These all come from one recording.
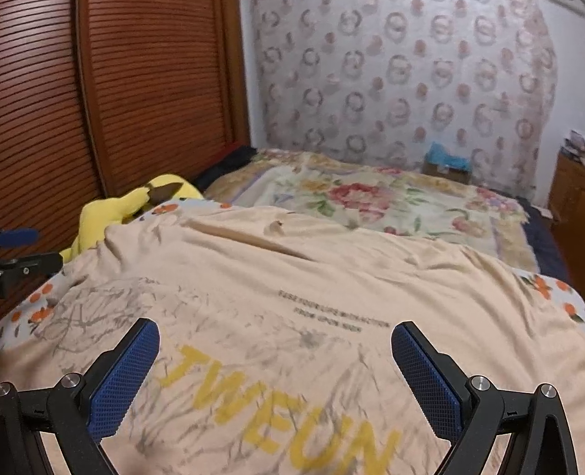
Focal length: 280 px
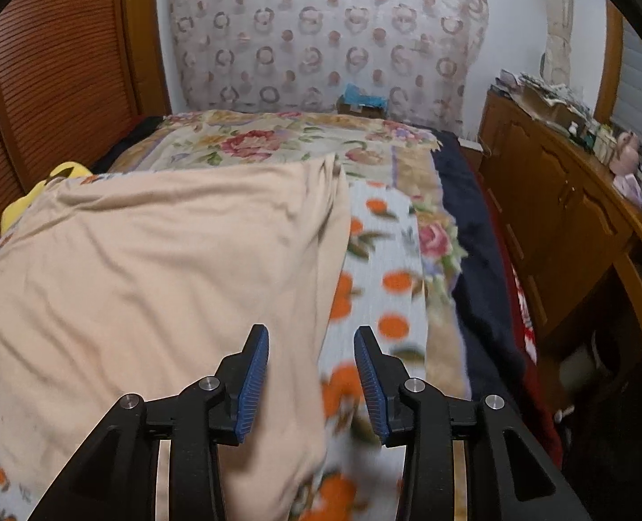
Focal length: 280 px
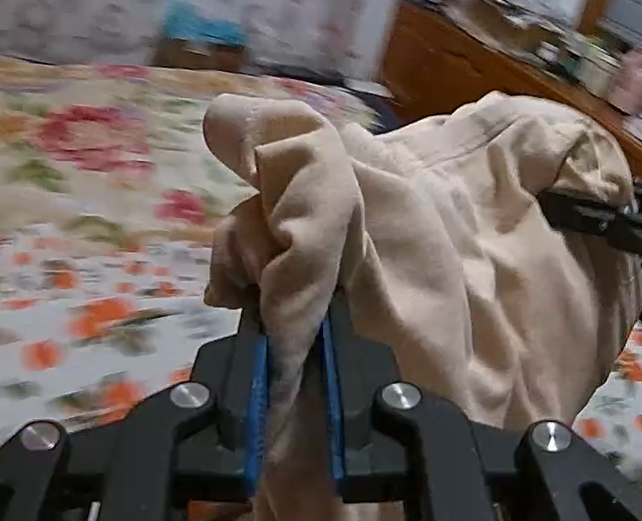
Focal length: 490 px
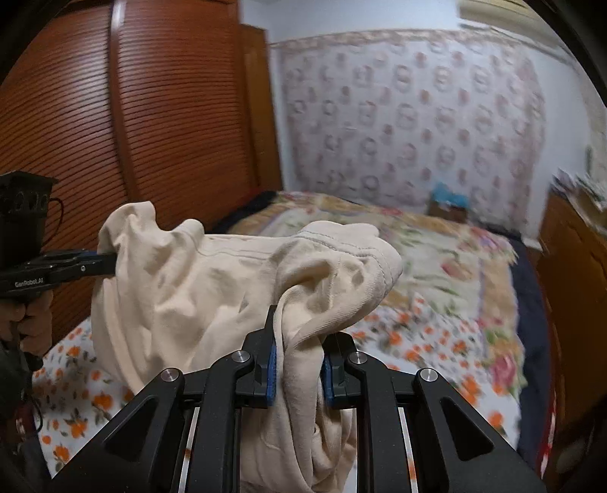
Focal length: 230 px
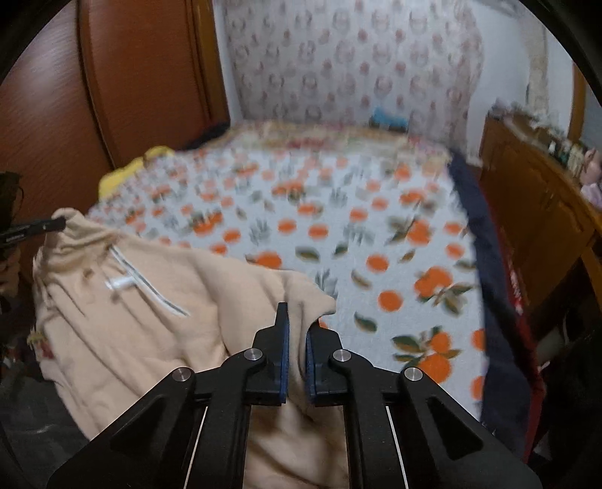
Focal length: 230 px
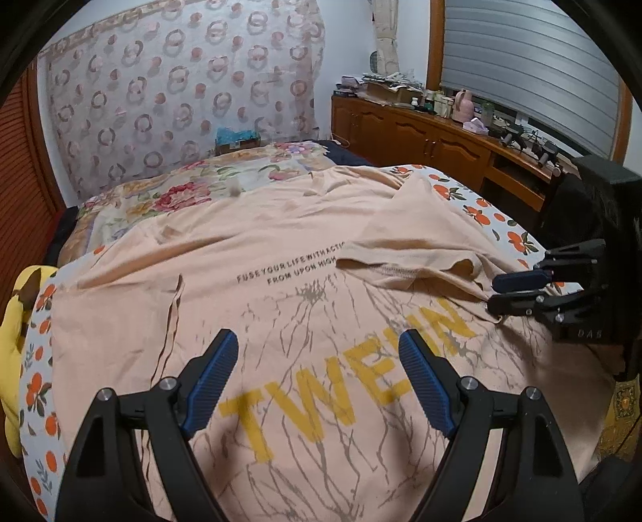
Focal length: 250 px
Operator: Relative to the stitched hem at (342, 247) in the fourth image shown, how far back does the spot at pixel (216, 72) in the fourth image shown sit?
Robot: roughly 29.9 in
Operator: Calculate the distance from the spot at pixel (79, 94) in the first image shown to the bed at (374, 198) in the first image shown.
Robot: roughly 44.9 in
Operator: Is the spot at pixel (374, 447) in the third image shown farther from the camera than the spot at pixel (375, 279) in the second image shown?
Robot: no
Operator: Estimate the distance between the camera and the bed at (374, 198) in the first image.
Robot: roughly 43.2 in
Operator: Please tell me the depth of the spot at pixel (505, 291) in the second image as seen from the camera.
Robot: roughly 20.6 in
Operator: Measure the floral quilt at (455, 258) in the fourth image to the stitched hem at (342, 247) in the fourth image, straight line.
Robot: roughly 37.3 in
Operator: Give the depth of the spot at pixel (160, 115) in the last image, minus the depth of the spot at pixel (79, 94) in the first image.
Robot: 26.6 in
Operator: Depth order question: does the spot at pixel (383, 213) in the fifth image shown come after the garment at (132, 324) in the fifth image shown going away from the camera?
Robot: yes
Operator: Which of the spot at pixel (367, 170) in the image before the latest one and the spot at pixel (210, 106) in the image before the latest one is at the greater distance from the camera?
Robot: the spot at pixel (210, 106) in the image before the latest one
